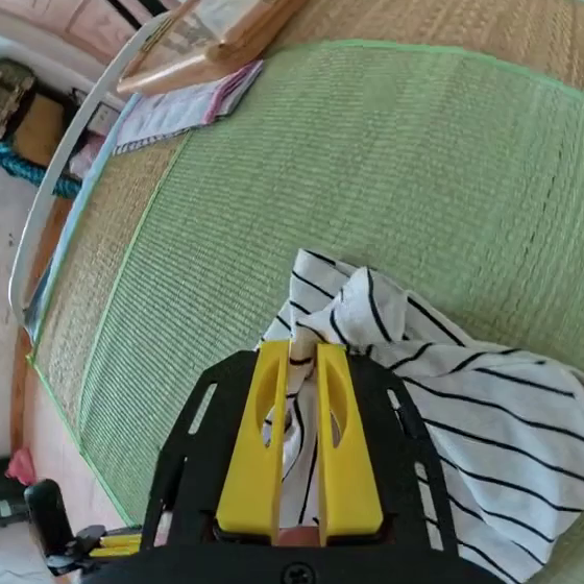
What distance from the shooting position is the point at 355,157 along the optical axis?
0.340 m

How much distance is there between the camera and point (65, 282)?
65.9cm

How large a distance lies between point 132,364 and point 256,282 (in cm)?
26.9

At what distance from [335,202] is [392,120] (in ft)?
0.437

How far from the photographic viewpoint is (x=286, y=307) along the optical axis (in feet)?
1.018

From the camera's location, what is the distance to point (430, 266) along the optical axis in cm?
27.3

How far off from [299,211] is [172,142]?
14.62 inches

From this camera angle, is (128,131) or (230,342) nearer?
(230,342)

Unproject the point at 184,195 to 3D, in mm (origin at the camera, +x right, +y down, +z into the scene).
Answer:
(-180, -168, 476)

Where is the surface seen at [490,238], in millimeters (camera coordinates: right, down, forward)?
(194, -62, 253)

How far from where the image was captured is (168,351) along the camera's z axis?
0.405 m

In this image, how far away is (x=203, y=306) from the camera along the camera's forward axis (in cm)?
39.2

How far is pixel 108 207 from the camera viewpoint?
2.016 ft

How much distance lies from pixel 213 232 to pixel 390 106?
292mm

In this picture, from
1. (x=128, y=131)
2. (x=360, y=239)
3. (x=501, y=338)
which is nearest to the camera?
(x=501, y=338)

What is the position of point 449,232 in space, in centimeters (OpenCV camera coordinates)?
(15.7, -6.6, 27.3)

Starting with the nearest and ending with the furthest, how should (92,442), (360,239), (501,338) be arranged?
(501,338), (360,239), (92,442)

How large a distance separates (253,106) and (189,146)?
5.60 inches

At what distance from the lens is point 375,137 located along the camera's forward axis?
33.3 cm

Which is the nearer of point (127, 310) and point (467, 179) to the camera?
point (467, 179)

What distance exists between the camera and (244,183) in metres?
0.413

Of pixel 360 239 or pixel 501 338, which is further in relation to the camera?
pixel 360 239

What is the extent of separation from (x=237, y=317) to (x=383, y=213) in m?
0.209
